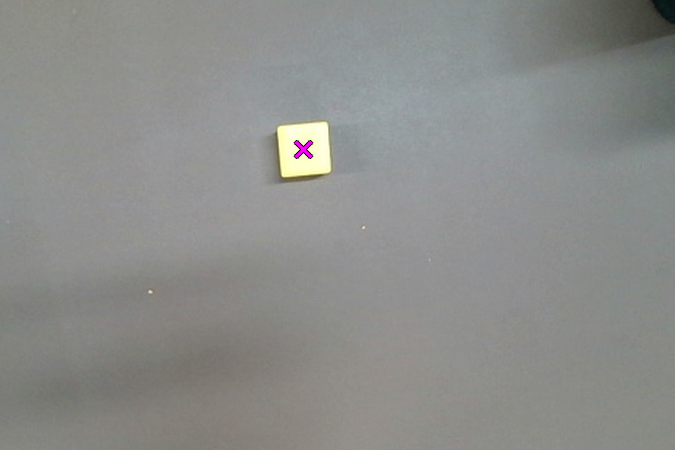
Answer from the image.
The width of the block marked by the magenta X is 0.051m.
